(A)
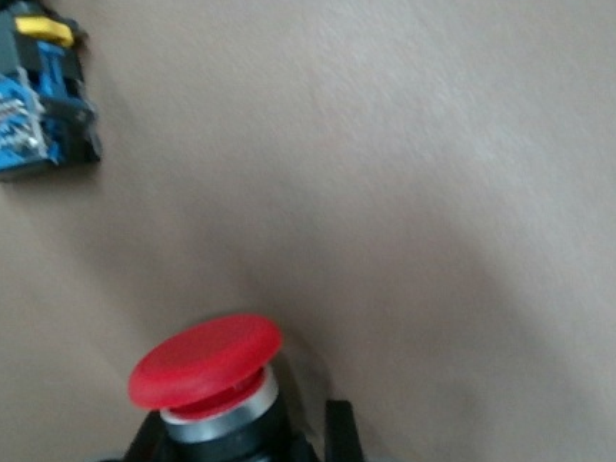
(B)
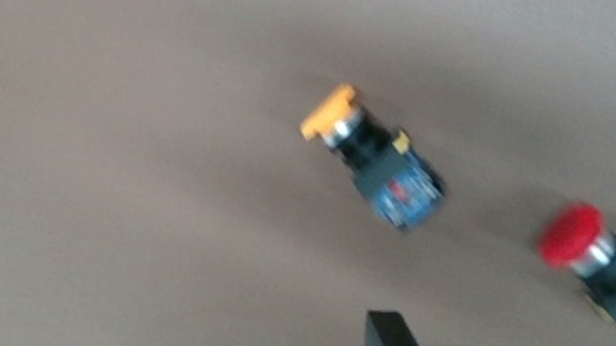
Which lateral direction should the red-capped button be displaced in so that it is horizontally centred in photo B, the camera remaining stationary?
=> left
